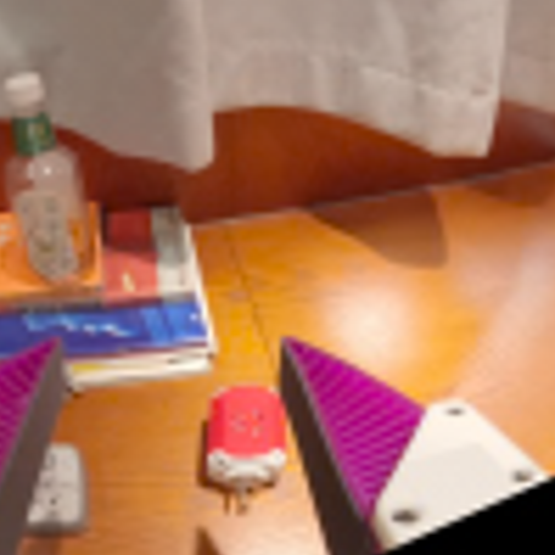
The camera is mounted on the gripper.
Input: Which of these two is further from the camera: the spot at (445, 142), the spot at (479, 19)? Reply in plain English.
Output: The spot at (445, 142) is farther.
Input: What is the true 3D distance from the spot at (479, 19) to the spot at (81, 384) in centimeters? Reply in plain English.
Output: They're about 47.6 cm apart.
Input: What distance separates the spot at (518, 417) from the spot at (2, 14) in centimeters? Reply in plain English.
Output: 65.3 cm or so.
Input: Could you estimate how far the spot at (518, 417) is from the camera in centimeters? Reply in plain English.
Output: The camera is 41.7 cm from the spot at (518, 417).
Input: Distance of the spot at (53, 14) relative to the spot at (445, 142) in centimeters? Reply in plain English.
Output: I'd say 40.4 cm.
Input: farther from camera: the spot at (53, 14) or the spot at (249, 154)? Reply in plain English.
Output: Probably the spot at (249, 154).
